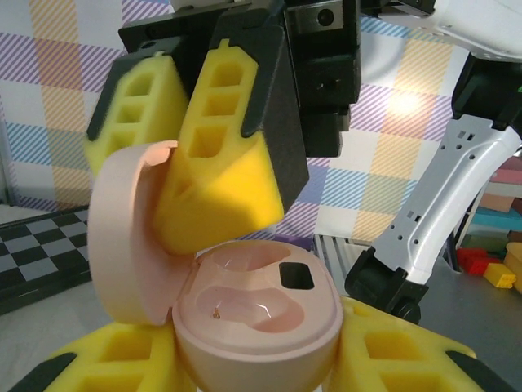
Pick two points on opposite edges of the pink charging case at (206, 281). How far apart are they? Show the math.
True size ~ 6.1 cm
Endpoints: (94, 189), (324, 377)
Apparent size = sqrt((324 - 94)**2 + (377 - 189)**2) = 297 px
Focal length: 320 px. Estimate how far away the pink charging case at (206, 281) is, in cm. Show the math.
Distance = focal length * true size / apparent size = 320 * 6.1 / 297 = 6.6 cm
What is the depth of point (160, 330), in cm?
6.9
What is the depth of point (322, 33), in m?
0.12
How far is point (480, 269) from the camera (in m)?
0.66
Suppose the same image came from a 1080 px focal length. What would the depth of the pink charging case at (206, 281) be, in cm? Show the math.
Distance = focal length * true size / apparent size = 1080 * 6.1 / 297 = 22.2 cm
